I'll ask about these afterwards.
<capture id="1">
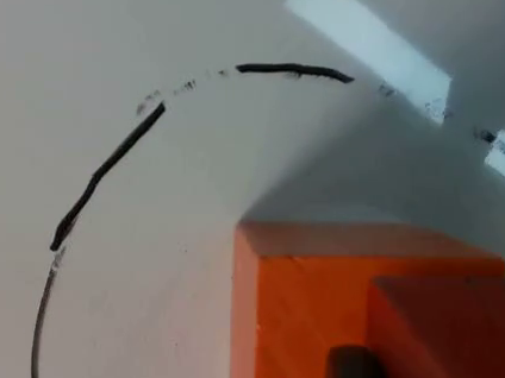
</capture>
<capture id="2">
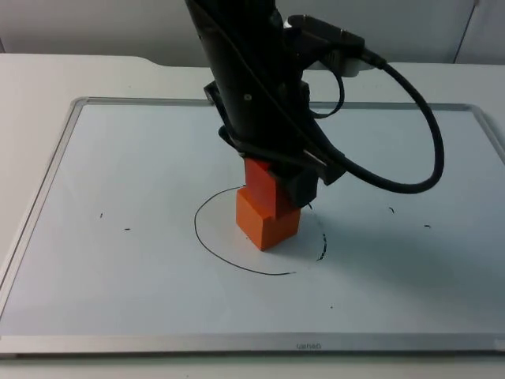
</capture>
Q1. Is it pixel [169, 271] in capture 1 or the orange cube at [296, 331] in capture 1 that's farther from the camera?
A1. pixel [169, 271] in capture 1

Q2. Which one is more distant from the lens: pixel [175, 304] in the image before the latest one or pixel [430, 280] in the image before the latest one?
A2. pixel [175, 304] in the image before the latest one

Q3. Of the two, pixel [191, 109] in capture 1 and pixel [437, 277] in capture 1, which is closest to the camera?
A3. pixel [437, 277] in capture 1

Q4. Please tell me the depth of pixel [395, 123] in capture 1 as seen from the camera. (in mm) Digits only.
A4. 193

